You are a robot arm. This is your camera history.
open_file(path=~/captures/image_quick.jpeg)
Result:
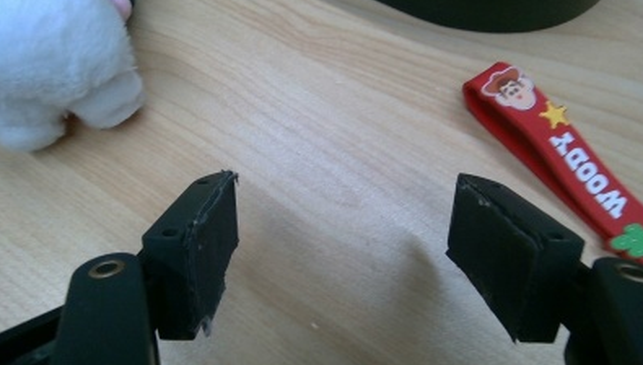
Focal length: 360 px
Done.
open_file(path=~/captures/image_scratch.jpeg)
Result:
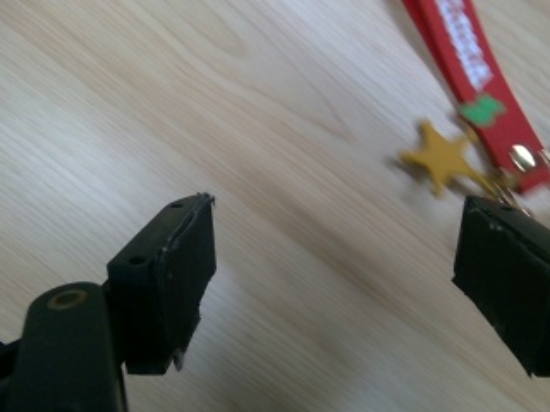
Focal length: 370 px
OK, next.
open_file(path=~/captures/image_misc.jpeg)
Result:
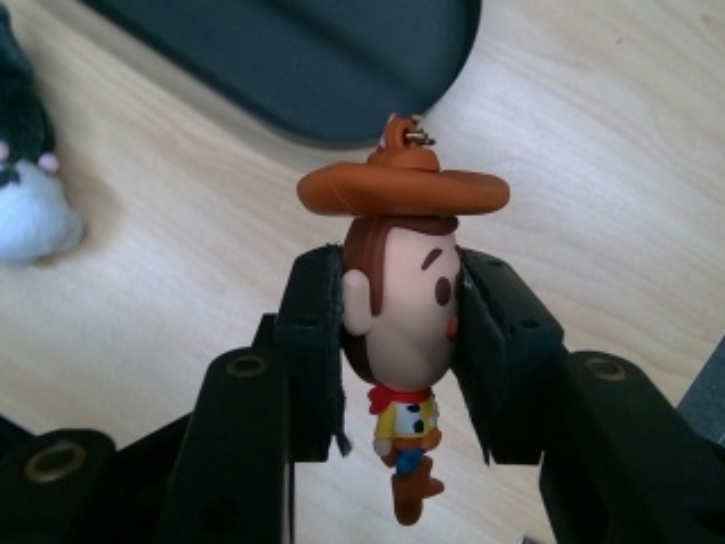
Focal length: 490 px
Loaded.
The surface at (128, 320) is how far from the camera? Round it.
Approximately 29 cm.
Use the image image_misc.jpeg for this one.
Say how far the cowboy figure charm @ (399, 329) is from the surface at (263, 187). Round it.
About 22 cm.
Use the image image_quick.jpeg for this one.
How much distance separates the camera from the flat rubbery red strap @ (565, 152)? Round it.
Close to 12 cm.
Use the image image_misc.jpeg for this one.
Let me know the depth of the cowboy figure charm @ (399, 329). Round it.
The cowboy figure charm @ (399, 329) sits about 9 cm away.
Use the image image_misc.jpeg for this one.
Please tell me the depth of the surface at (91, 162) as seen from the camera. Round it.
It's 28 cm away.
